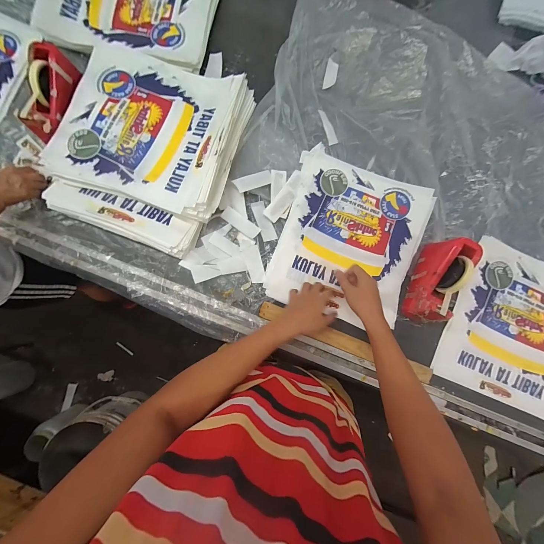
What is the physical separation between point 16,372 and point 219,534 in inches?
65.71

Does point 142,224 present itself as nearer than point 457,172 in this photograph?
Yes

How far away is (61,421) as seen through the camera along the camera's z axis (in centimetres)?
113.0

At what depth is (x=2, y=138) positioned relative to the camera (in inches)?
24.36

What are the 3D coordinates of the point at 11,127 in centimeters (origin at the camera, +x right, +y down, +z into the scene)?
(-65.2, -36.2, 62.6)

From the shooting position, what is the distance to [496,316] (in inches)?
24.80

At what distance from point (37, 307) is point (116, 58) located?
1.139m

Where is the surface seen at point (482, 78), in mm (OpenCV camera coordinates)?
(616, -565, 731)

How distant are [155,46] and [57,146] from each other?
35.2 centimetres

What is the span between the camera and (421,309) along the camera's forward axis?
557 millimetres

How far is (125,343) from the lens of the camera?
1.344 m

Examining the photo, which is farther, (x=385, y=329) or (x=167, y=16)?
(x=167, y=16)

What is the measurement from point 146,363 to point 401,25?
1.749 meters

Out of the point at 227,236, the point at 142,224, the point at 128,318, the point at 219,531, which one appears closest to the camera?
the point at 219,531

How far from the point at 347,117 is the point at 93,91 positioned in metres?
0.615

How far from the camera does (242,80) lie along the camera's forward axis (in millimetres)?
569

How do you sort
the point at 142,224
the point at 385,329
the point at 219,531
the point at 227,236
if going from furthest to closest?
1. the point at 227,236
2. the point at 142,224
3. the point at 385,329
4. the point at 219,531

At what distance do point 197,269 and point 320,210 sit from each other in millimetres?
342

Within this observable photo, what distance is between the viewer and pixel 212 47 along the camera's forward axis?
26.84 inches

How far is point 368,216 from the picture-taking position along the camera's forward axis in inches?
25.62

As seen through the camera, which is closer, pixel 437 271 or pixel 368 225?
pixel 437 271

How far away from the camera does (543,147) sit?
0.718m

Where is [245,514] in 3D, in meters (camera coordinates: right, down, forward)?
(-0.024, 0.214, 0.221)
